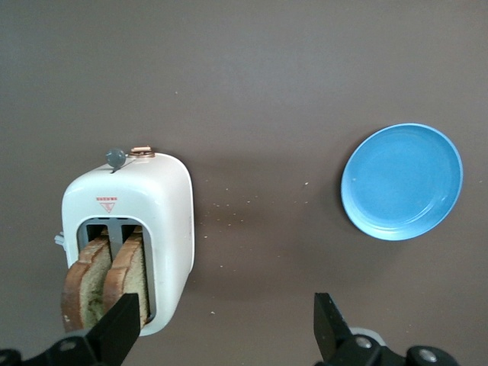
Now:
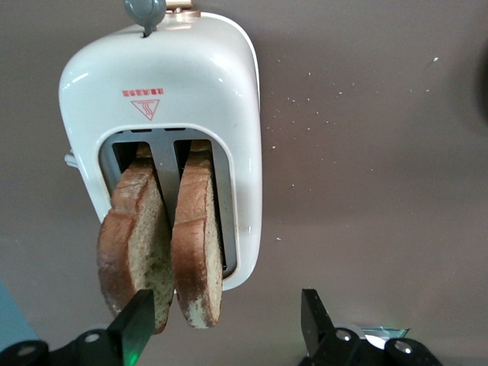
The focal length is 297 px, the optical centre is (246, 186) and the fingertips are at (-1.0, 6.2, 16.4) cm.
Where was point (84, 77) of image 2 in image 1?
[78, 190]
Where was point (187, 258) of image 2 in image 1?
[112, 286]
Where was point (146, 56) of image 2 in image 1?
[110, 181]
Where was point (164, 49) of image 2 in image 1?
[120, 178]
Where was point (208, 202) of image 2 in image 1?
[135, 260]
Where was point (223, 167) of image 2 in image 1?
[148, 241]
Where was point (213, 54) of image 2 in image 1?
[144, 181]
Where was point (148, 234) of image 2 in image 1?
[96, 278]
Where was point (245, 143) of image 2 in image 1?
[161, 227]
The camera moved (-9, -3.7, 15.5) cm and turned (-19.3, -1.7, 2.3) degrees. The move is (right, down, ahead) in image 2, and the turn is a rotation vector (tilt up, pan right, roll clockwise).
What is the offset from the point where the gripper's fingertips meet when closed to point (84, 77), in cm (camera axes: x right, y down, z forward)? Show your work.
In image 1: (78, 190)
Lens distortion: small, but there's too little parallax to triangulate reliably
Depth by eye ≈ 16.8 cm
Right of the camera = (x − centre x) × depth / focal length = (84 − 246) × 16.8 / 297 = -9.2 cm
Down from the camera = (y − centre y) × depth / focal length = (77 − 186) × 16.8 / 297 = -6.2 cm
Offset = (right, down, depth) − fingertips = (-9.2, -6.2, 16.8) − (-1.0, 6.2, 16.4) = (-8.2, -12.4, 0.4) cm
If I closed now, would that point be between the fingertips? no
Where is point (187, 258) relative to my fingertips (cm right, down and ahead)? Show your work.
In image 1: (112, 286)
Lens distortion: small
With the camera's turn undone = (112, 286) rotated by (19.3, 1.7, -2.3) degrees = (131, 187)
Parallax in y = 187 − 258 = -71 px
Pixels from centre = 187 − 186 = 1 px
Depth = (focal length × move down − pixels from centre × move ahead) / parallax = (297 × (-3.7) − 1 × 15.5) / (-71) = (-1098.9 − 15.5) / (-71) = -1114.4 / (-71) = 15.7 cm
Right of the camera = (x − centre x) × depth / focal length = (187 − 246) × 15.7 / 297 = -3.1 cm
Down from the camera = (y − centre y) × depth / focal length = (258 − 186) × 15.7 / 297 = 3.8 cm
Offset = (right, down, depth) − fingertips = (-3.1, 3.8, 15.7) − (-1.0, 6.2, 16.4) = (-2.1, -2.4, -0.7) cm
If I closed now, would that point be between the fingertips? no
